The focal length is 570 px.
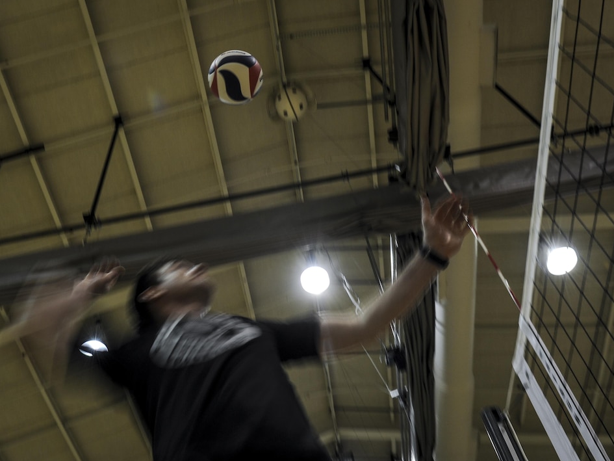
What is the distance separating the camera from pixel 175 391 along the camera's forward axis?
162cm

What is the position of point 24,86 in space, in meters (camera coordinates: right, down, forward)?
(-3.03, -1.54, 6.06)

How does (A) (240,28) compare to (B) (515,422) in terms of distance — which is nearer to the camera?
(A) (240,28)

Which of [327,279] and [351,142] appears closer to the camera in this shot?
[327,279]

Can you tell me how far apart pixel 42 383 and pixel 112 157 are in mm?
3453

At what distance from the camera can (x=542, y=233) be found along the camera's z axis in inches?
249

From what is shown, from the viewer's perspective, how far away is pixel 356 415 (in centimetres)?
1006

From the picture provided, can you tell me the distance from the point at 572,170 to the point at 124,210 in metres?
4.97

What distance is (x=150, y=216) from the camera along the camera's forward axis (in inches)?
280

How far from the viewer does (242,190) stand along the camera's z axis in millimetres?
7273

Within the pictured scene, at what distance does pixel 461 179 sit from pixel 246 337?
3334mm

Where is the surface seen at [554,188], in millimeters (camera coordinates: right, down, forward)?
(1963, -335, 4486)

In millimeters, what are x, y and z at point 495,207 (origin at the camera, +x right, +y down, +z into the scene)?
(1519, -183, 4559)

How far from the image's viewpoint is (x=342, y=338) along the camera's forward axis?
204 cm

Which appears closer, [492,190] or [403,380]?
[492,190]

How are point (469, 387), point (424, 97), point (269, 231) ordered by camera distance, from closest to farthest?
1. point (424, 97)
2. point (269, 231)
3. point (469, 387)

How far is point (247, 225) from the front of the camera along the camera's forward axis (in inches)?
186

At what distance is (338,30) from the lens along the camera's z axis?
21.0 feet

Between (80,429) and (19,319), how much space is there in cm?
740

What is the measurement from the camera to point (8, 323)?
7.21 meters

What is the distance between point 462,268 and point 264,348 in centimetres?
344

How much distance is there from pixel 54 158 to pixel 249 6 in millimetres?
2809

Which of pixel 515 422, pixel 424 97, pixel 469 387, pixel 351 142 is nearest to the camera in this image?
pixel 424 97
